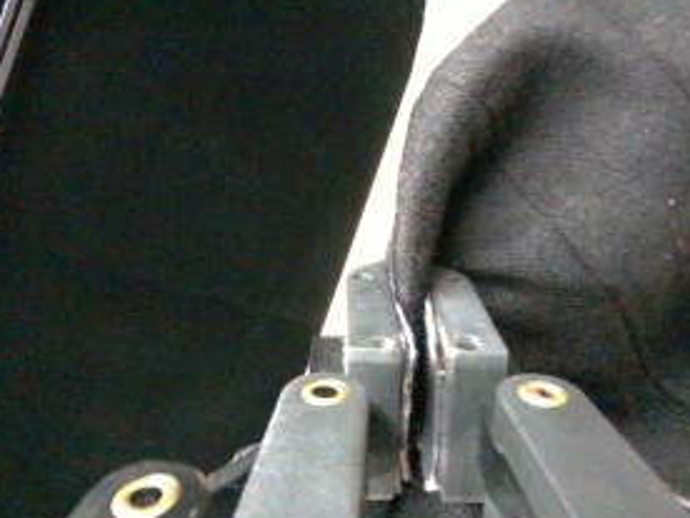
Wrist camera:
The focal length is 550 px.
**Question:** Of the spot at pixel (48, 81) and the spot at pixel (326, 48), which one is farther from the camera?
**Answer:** the spot at pixel (326, 48)

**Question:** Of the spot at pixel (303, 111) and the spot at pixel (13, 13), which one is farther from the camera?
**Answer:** the spot at pixel (303, 111)

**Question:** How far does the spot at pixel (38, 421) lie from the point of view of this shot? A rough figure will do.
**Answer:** 108 centimetres

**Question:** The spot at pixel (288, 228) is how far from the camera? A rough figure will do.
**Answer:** 123 centimetres

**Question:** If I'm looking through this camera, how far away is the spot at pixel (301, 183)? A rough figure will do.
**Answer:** 122 centimetres

